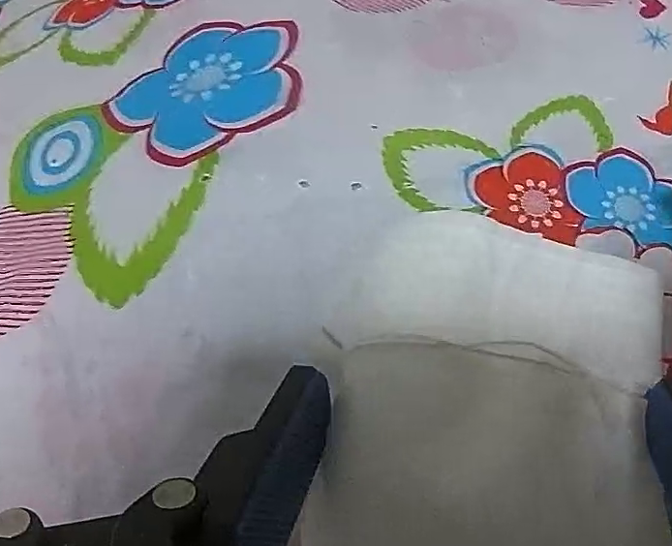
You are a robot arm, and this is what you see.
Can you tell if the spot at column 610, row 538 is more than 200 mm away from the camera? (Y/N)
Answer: N
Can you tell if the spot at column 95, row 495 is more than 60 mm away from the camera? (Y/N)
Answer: Y
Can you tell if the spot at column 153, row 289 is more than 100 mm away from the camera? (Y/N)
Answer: Y
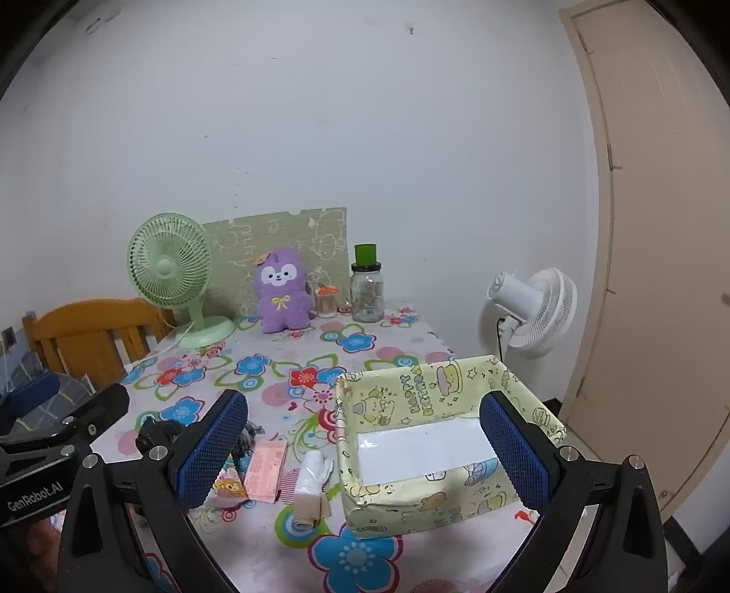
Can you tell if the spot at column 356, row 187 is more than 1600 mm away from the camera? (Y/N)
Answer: N
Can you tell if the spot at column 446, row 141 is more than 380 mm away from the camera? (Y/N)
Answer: Y
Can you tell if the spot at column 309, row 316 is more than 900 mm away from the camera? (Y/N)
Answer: N
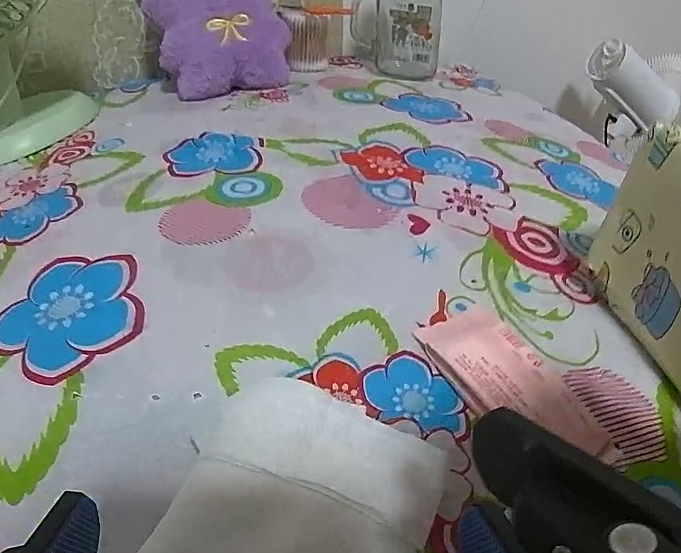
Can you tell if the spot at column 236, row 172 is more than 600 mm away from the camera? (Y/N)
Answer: N
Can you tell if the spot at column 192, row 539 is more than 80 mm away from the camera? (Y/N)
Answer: Y
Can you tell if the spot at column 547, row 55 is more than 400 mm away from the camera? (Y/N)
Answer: Y
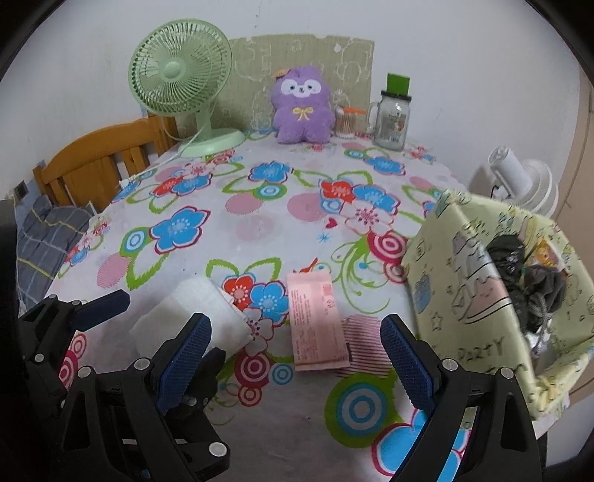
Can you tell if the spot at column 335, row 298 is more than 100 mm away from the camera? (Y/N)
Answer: Y
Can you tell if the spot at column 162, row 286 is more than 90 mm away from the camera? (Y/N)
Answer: Y
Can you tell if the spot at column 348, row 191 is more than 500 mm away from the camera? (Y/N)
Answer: N
